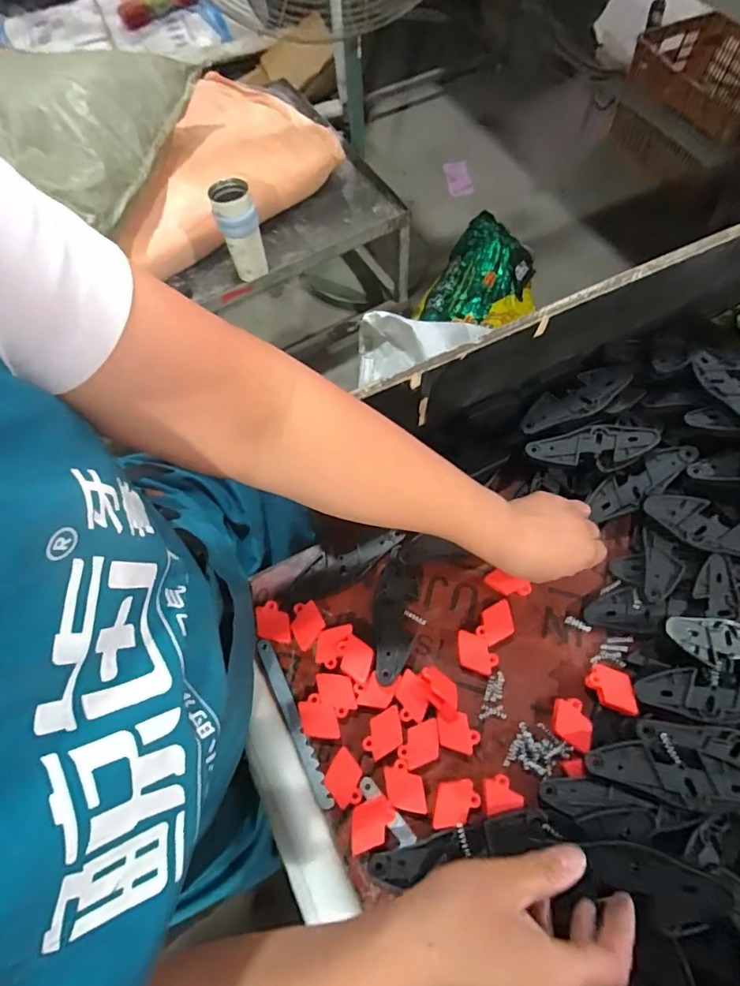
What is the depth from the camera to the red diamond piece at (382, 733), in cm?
42.9
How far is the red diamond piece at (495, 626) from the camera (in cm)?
46.5
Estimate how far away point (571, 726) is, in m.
0.42
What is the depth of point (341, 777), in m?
0.41
